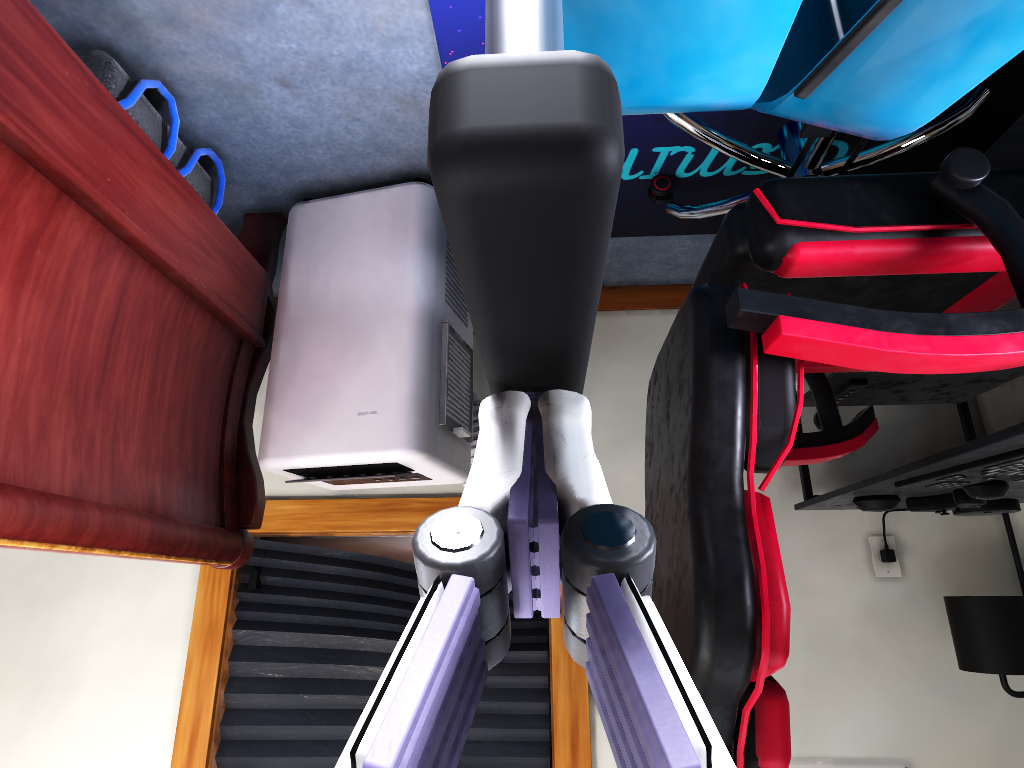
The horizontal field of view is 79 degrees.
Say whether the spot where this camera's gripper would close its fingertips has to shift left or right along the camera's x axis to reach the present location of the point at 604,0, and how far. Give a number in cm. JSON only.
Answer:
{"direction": "right", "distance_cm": 4.2}

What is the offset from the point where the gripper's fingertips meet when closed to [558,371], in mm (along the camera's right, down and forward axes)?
(4, -21, -6)

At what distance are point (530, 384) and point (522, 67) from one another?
7.5 centimetres

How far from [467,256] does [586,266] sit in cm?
1.7

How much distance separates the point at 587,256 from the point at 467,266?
0.017 metres

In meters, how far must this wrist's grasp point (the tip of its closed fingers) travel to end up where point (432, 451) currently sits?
1.176

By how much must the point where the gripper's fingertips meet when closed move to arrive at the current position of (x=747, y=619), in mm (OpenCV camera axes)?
(266, 253, 578)

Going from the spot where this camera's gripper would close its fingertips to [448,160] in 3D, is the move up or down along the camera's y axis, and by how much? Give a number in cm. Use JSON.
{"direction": "up", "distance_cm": 4.4}

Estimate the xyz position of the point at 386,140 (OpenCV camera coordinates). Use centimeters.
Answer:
(-27.8, -53.9, 136.9)

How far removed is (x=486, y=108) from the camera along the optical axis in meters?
0.070

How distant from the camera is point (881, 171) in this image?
4.841ft

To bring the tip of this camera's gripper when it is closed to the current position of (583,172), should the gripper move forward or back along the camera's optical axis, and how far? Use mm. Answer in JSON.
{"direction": "back", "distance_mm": 65}

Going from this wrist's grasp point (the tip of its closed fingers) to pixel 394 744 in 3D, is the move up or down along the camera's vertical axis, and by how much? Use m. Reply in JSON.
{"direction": "down", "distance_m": 0.023}

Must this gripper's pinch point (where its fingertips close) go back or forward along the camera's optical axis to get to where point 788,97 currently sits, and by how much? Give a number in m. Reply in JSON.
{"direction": "forward", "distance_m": 0.247}

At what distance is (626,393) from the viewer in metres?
1.917

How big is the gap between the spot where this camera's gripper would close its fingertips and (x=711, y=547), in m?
0.690

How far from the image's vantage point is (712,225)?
1.688 m

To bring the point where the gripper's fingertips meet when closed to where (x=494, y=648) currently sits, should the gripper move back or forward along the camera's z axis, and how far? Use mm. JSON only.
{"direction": "back", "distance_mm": 30}

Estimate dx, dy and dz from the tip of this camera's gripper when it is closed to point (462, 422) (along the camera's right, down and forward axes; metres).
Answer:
(-0.122, 0.072, 1.328)

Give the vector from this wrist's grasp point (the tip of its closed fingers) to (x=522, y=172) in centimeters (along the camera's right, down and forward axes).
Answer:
(-0.4, -4.3, -6.5)
